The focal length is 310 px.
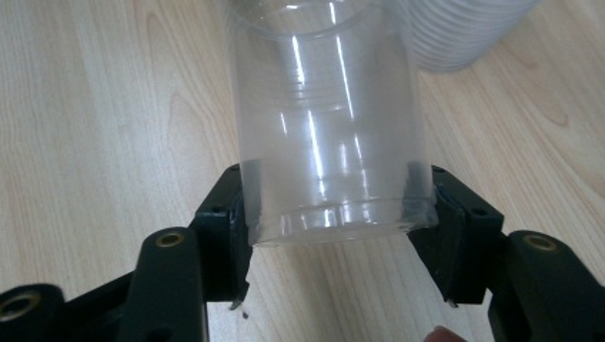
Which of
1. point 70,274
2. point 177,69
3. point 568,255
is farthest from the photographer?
point 177,69

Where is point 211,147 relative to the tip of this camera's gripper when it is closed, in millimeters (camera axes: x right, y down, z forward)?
(-61, -20, 68)

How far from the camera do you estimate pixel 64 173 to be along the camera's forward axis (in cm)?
17.5

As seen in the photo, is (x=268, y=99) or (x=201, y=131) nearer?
(x=268, y=99)

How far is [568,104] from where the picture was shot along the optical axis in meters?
0.198

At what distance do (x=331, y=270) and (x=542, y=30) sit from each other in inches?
8.45

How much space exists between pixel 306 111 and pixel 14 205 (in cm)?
19.1

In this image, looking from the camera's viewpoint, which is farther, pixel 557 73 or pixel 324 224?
pixel 557 73

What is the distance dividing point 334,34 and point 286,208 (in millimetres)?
41

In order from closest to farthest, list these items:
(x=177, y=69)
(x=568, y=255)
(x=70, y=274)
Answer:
1. (x=568, y=255)
2. (x=70, y=274)
3. (x=177, y=69)

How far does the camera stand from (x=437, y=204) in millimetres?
81

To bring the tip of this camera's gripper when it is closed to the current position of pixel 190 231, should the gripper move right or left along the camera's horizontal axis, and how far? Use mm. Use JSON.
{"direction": "left", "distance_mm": 33}

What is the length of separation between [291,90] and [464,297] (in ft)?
0.216

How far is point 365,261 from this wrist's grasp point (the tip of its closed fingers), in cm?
7.7

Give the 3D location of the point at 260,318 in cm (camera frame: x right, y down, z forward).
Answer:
(-2.2, 7.7, 16.1)

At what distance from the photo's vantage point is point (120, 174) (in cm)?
17.6

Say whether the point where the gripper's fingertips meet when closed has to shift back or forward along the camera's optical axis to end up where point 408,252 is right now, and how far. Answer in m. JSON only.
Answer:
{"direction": "forward", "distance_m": 0.060}

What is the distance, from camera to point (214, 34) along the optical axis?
0.645 ft

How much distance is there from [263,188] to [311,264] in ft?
0.347

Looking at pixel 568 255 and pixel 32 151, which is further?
pixel 32 151

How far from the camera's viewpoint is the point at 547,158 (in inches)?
7.43

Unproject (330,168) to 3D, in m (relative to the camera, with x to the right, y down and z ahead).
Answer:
(0.006, 0.000, 0.069)

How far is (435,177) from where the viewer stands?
0.089 meters

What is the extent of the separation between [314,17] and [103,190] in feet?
0.529

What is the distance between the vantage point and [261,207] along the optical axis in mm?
75

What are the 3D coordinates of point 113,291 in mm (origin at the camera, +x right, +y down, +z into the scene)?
(-38, 25, 63)

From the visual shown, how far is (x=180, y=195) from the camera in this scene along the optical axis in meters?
0.174
